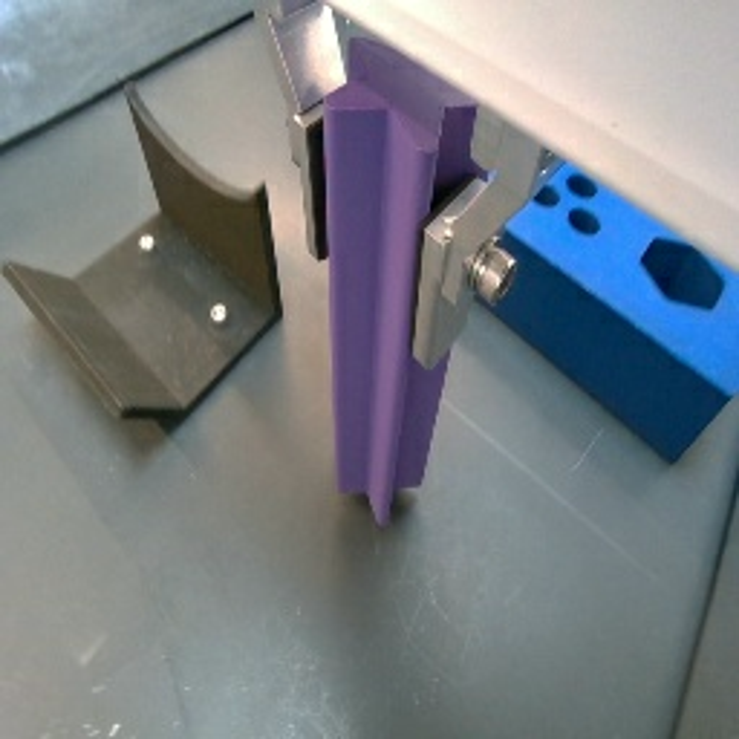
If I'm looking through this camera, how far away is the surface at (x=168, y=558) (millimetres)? 217 millimetres
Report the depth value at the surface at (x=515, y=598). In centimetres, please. 21.1 centimetres
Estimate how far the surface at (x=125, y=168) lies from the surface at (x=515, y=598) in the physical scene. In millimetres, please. 363 millimetres
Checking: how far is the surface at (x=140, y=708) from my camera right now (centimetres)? 18.8 centimetres
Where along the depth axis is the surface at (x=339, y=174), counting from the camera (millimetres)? 125 millimetres
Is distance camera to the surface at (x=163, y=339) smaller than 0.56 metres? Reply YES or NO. YES
